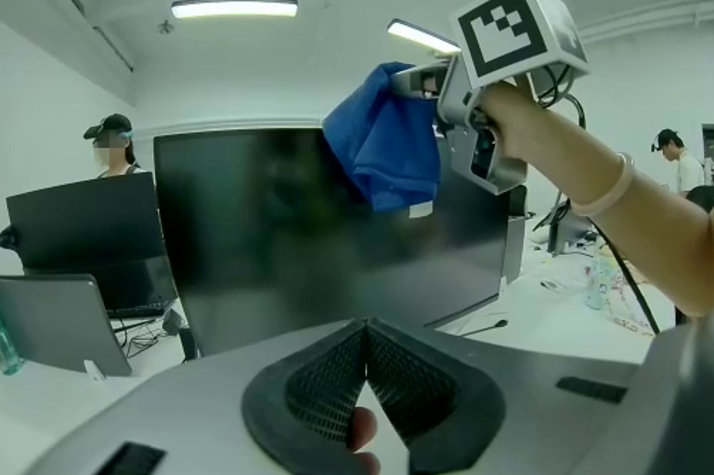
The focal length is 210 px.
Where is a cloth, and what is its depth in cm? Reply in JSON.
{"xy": [386, 147], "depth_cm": 24.0}
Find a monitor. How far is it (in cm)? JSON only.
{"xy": [266, 241], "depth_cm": 25.0}
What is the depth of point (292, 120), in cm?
267.6
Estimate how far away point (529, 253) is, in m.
0.918
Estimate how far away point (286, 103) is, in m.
2.726
